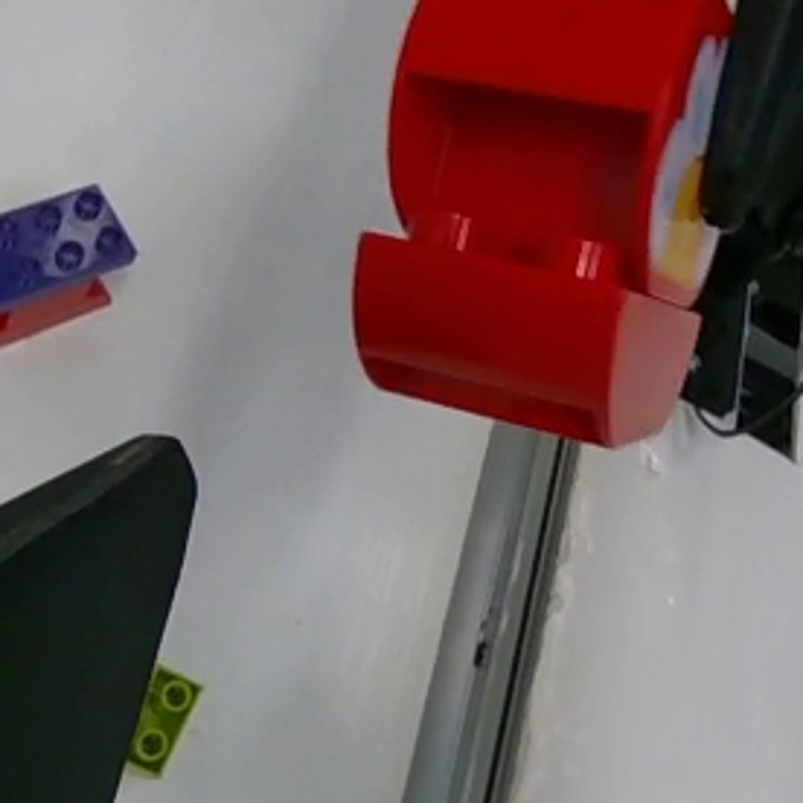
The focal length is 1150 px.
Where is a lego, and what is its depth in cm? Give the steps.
Position in the image: (170, 705)
Opposite edges: (137, 766), (180, 676)
Apparent span = √((180 − 137)² + (766 − 676)²) = 100 px
Actual span ≈ 3.2 cm
Depth = focal length × actual span ÷ apparent span = 1150 × 3.2 ÷ 100 = 36.8 cm
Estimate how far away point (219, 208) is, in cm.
50.3
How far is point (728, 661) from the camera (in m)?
0.542
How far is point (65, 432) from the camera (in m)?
0.432
